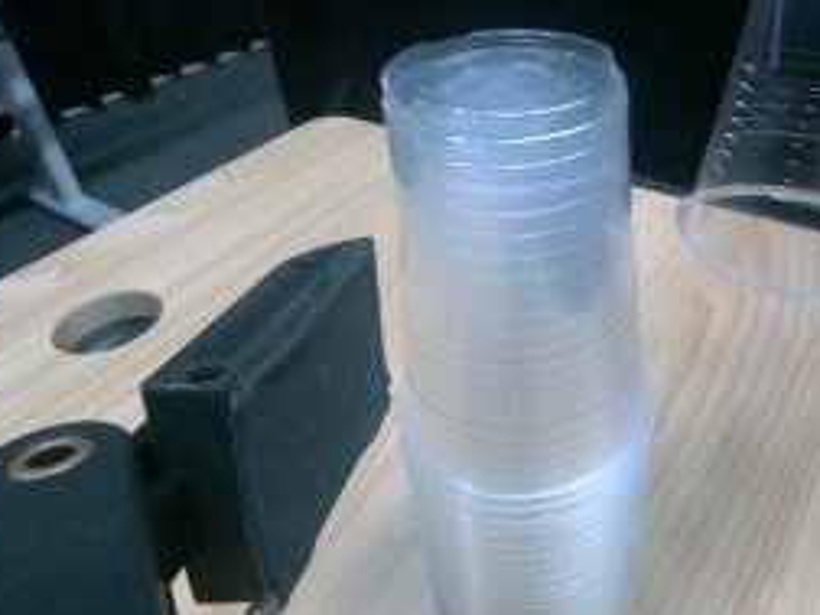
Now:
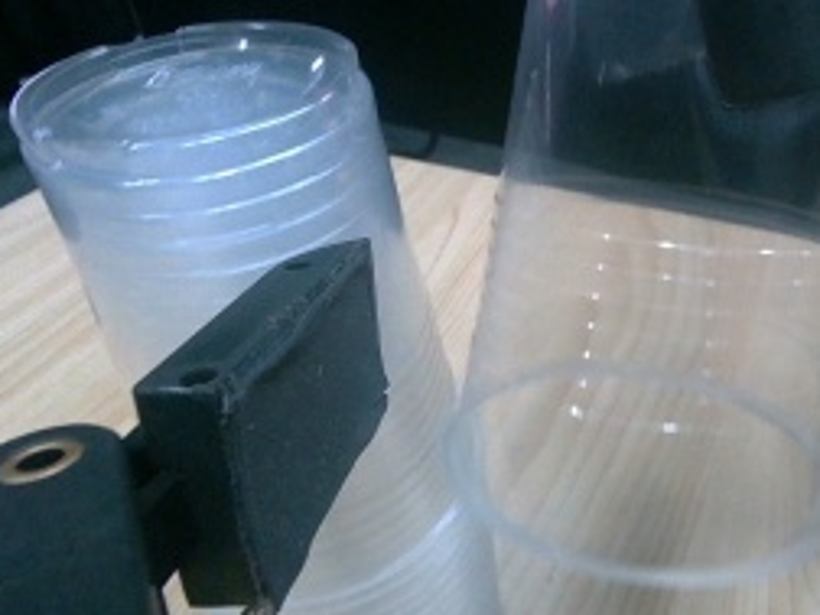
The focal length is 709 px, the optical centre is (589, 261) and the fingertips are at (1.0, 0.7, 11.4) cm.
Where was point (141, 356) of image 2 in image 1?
[434, 282]
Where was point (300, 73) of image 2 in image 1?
[576, 74]
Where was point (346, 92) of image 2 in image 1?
[611, 92]
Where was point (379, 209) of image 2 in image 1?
[618, 188]
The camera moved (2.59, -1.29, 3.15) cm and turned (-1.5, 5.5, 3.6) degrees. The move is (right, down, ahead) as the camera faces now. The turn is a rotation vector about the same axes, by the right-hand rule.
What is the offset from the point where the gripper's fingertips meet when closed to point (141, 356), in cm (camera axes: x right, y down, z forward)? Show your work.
Same point in image 1: (434, 282)
Lens distortion: small
Corrected for the turn = (434, 282) rotated by (1.5, -5.5, -3.6) degrees = (362, 276)
Parallax in x = 362 − 141 = 221 px
Pixels from centre = 362 − 589 = -227 px
Depth = (focal length × move right − pixels from centre × move ahead) ÷ parallax = (709 × 2.59 − (-227) × 3.15) ÷ 221 = (1836.31 − (-715.05)) ÷ 221 = 2551.36 ÷ 221 = 11.5 cm
Right of the camera = (x − centre x) × depth ÷ focal length = (141 − 589) × 11.5 ÷ 709 = -7.3 cm
Down from the camera = (y − centre y) × depth ÷ focal length = (356 − 261) × 11.5 ÷ 709 = 1.5 cm
From the fingertips = (right, down, depth) − fingertips = (-7.3, 1.5, 11.5) − (1.0, 0.7, 11.4) = (-8.3, 0.8, 0.1) cm
Would the fingertips close on that exact spot? no
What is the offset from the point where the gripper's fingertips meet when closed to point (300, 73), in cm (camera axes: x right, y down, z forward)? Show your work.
Same point in image 1: (576, 74)
Lens distortion: small
Corrected for the turn = (576, 74) rotated by (1.5, -5.5, -3.6) degrees = (495, 56)
Parallax in x = 495 − 300 = 195 px
Pixels from centre = 495 − 589 = -94 px
Depth = (focal length × move right − pixels from centre × move ahead) ÷ parallax = (709 × 2.59 − (-94) × 3.15) ÷ 195 = (1836.31 − (-296.1)) ÷ 195 = 2132.41 ÷ 195 = 10.9 cm
Right of the camera = (x − centre x) × depth ÷ focal length = (300 − 589) × 10.9 ÷ 709 = -4.4 cm
Down from the camera = (y − centre y) × depth ÷ focal length = (73 − 261) × 10.9 ÷ 709 = -2.9 cm
From the fingertips = (right, down, depth) − fingertips = (-4.4, -2.9, 10.9) − (1.0, 0.7, 11.4) = (-5.4, -3.6, -0.5) cm
Would the fingertips close on that exact spot? no
